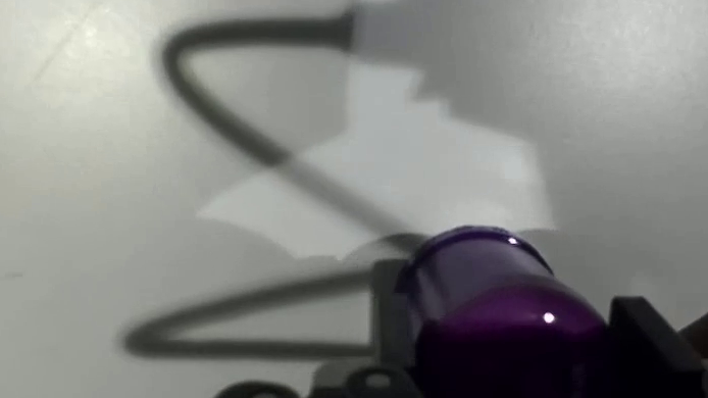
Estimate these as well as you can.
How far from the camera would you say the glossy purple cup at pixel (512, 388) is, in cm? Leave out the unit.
14.9
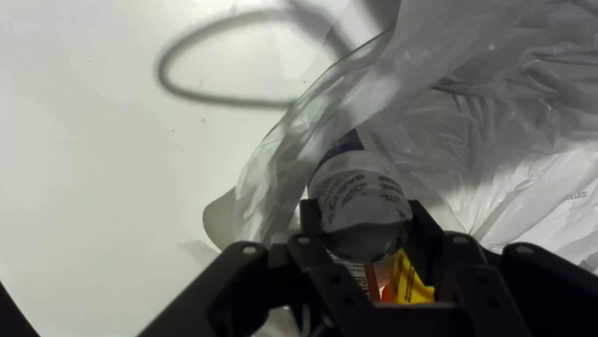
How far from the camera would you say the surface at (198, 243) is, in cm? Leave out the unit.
27.6
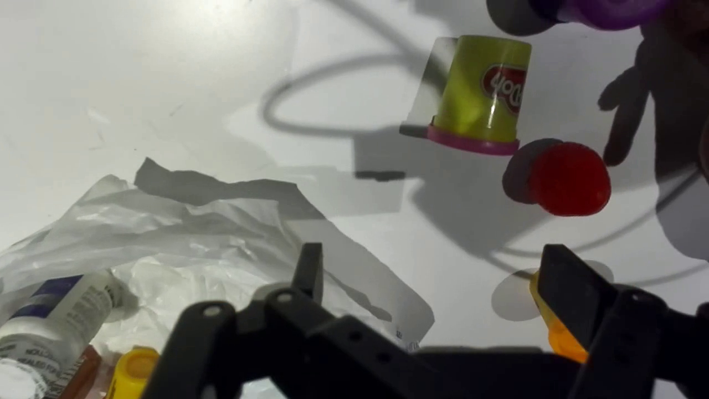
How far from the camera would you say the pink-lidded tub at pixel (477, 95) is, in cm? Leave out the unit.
20.6
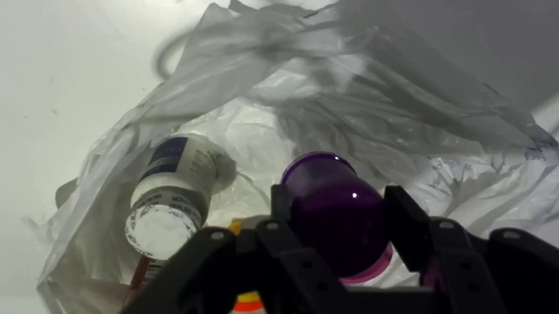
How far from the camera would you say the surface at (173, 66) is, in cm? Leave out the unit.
24.0
